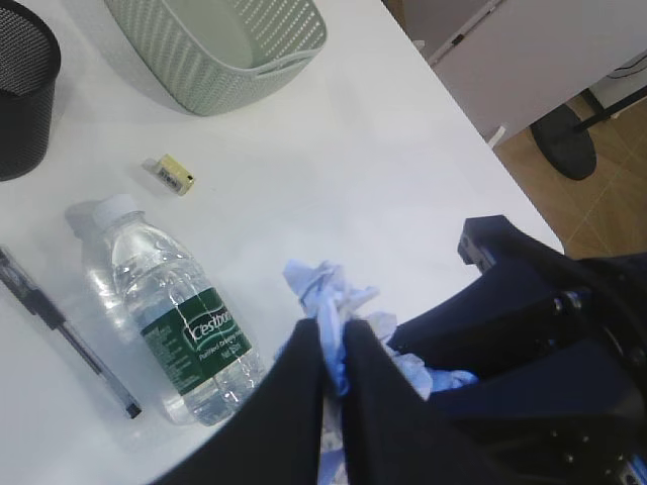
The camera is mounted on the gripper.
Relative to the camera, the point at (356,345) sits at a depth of 0.101 metres.
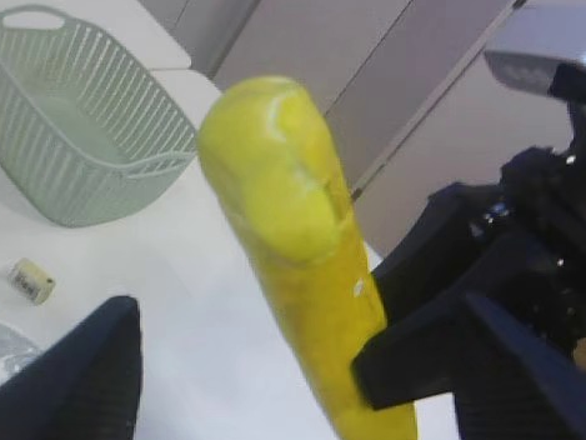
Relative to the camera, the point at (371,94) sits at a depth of 1.951 metres.
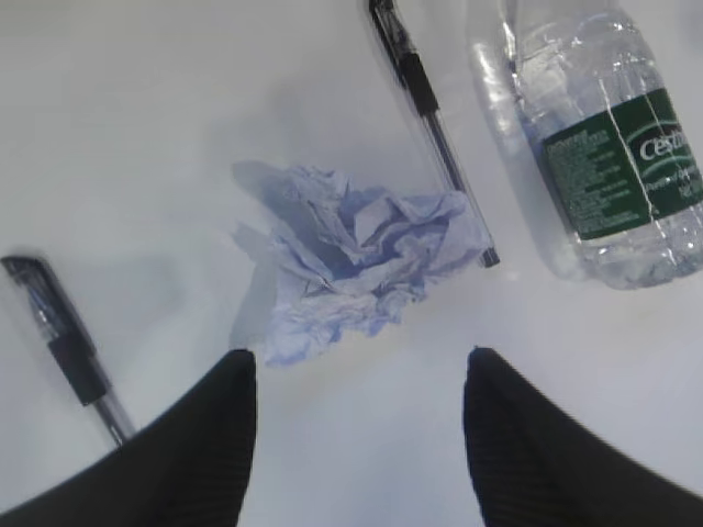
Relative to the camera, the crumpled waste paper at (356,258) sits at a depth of 0.233 metres.
